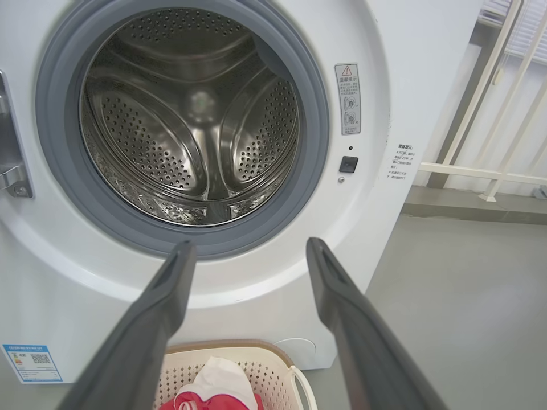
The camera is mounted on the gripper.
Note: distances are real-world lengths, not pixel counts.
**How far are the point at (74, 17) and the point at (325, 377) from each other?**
Somewhere around 61.9 cm.

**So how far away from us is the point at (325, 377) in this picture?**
Roughly 50.0 cm.

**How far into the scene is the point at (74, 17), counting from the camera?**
Close to 24.4 cm.

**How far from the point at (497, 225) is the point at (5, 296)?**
Close to 190.0 cm.

